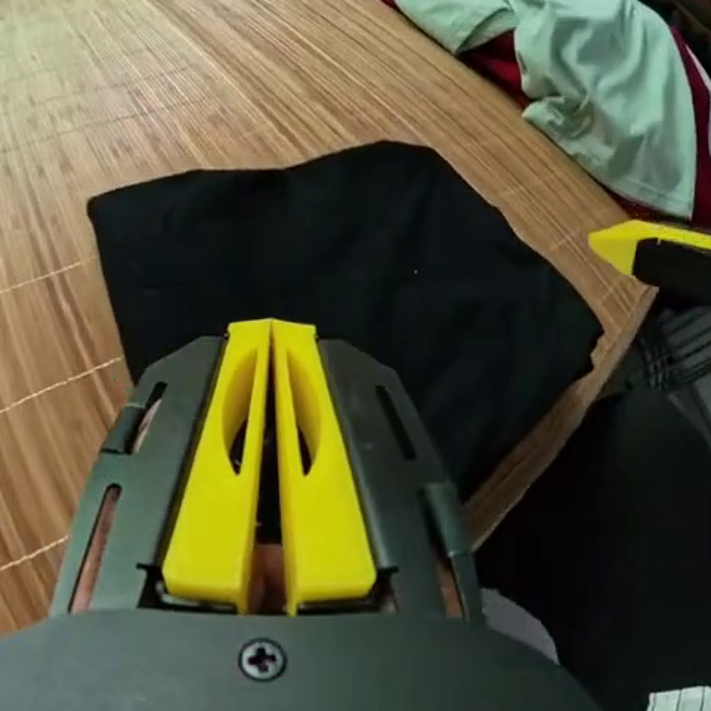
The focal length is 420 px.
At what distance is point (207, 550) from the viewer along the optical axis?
6.3 centimetres

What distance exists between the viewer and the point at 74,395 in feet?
0.515

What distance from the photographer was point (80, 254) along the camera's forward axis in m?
0.186

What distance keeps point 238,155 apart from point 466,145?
9.08 inches

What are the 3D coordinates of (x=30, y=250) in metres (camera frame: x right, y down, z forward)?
(-0.172, -0.057, 0.174)

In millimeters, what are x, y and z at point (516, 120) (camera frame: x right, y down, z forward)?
(210, -279, 454)

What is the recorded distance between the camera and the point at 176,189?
8.83 inches

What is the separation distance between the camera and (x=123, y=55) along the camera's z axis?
0.883 feet

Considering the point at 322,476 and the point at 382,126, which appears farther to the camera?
the point at 382,126

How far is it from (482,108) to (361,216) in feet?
0.947

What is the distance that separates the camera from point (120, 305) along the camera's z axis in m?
0.182

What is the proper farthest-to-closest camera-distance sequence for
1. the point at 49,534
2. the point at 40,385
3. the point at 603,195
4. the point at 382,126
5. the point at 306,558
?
the point at 603,195
the point at 382,126
the point at 40,385
the point at 49,534
the point at 306,558

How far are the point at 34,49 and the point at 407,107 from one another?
1.193 feet

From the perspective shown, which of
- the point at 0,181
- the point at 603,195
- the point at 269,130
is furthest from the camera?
the point at 603,195

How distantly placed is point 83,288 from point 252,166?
0.466 feet

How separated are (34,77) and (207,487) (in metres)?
0.371

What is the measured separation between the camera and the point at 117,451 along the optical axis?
73 mm

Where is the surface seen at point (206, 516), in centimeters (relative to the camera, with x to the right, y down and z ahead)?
(-2.5, 2.9, 6.7)

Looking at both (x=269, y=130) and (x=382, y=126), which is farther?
(x=382, y=126)

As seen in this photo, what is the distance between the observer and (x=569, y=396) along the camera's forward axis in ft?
0.896

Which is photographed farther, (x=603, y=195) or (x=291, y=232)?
(x=603, y=195)

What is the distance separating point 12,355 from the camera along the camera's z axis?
15.0cm

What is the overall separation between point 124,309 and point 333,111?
25.3 cm
